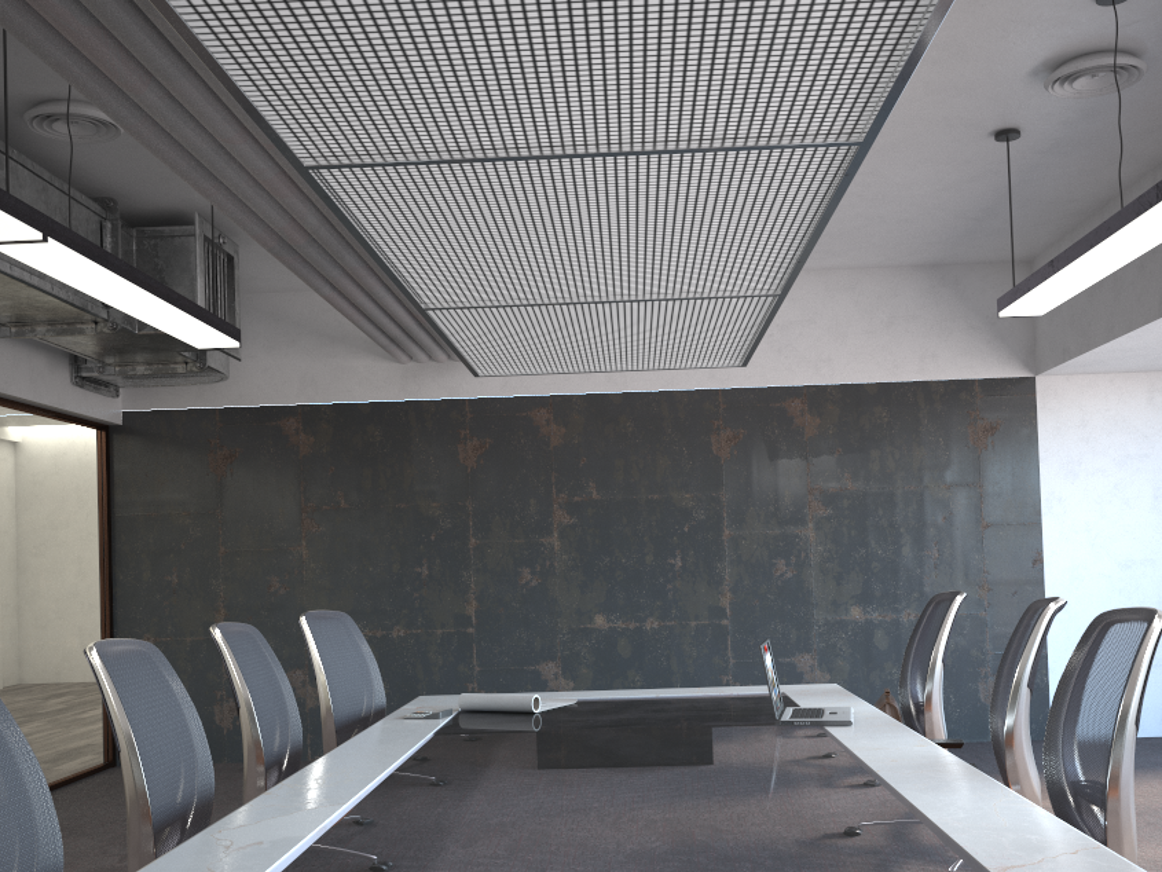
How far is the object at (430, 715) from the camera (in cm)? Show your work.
Opposite edges: (403, 715), (455, 712)
True size ≈ 20.5 cm
Apparent size = √((455 - 403)² + (715 - 712)²) = 52 px
Focal length ≈ 1220 px
Depth = focal length × true size / apparent size = 1220 × 20.5 / 52 = 481.0 cm
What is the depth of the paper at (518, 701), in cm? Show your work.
Opposite edges: (458, 703), (575, 703)
True size ≈ 48.4 cm
Apparent size = 575 - 458 = 117 px
Depth = focal length × true size / apparent size = 1220 × 48.4 / 117 = 504.7 cm
